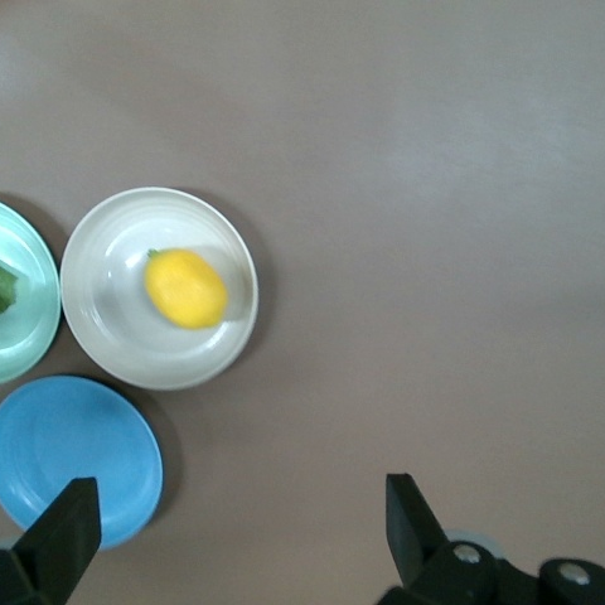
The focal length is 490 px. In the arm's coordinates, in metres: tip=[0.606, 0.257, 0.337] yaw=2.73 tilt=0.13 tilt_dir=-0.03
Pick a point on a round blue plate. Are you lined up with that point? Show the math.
Round blue plate: pixel (59, 429)
Spot straight below the gripper: (302, 310)
Error right in the picture ≈ -0.255 m
Error up in the picture ≈ -0.126 m
Picture right, in the arm's axes = (cos(yaw), sin(yaw)) = (cos(2.73), sin(2.73)) = (-0.916, 0.400)
Picture up, in the arm's axes = (-sin(yaw), cos(yaw)) = (-0.400, -0.916)
Move = error right * picture right + error up * picture up = -0.255 * (-0.916, 0.400) + (-0.126) * (-0.400, -0.916) = (0.284, 0.013) m
Target = tip + move = (0.606, 0.257) + (0.284, 0.013) = (0.890, 0.270) m
Distance to move = sqrt(0.284^2 + 0.013^2) = 0.284 m
Lined up (within 0.02 m)? 0.284 >= 0.02, so no
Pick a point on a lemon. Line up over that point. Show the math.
Lemon: pixel (185, 289)
Spot straight below the gripper: (302, 310)
Error right in the picture ≈ -0.098 m
Error up in the picture ≈ 0.029 m
Picture right, in the arm's axes = (cos(yaw), sin(yaw)) = (cos(2.73), sin(2.73)) = (-0.916, 0.400)
Picture up, in the arm's axes = (-sin(yaw), cos(yaw)) = (-0.400, -0.916)
Move = error right * picture right + error up * picture up = -0.098 * (-0.916, 0.400) + 0.029 * (-0.400, -0.916) = (0.078, -0.066) m
Target = tip + move = (0.606, 0.257) + (0.078, -0.066) = (0.684, 0.191) m
Distance to move = sqrt(0.078^2 + (-0.066)^2) = 0.102 m
Lined up already (within 0.02 m)? 0.102 >= 0.02, so no
